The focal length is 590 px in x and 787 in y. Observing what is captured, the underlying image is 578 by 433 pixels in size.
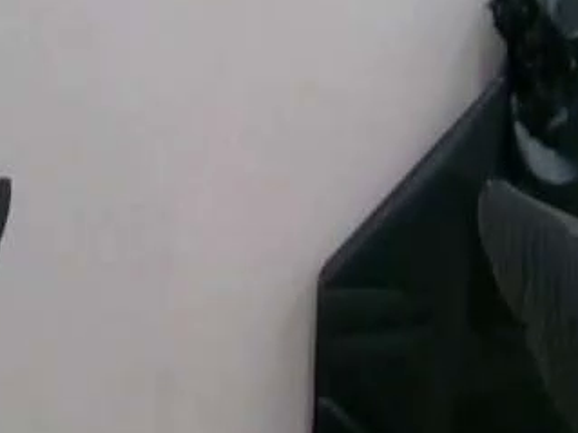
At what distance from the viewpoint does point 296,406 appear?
44.8 cm

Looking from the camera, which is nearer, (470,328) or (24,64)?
(24,64)

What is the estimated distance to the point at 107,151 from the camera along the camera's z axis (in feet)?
1.29

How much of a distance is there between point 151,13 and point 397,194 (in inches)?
7.68

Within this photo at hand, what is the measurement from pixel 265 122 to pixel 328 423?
167mm

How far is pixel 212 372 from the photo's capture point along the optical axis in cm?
43.0

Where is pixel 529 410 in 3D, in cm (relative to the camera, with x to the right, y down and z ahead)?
(17.2, 10.6, 46.1)

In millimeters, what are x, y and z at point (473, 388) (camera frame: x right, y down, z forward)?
(130, 93, 450)

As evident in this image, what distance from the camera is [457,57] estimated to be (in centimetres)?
43.3

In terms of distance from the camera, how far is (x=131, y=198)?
15.76 inches

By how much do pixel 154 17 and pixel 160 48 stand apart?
0.052 ft

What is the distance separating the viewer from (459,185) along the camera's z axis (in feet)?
1.41

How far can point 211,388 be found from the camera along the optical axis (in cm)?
43.2

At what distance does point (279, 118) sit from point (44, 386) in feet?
0.73

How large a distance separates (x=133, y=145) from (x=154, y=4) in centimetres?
7.3

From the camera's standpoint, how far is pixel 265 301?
1.415ft

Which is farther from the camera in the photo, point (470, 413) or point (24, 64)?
point (470, 413)

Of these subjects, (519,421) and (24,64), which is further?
(519,421)

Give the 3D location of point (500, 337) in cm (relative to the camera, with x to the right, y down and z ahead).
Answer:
(14.9, 6.5, 44.9)

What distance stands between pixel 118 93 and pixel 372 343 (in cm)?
22.1

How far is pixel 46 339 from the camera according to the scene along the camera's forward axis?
0.40m
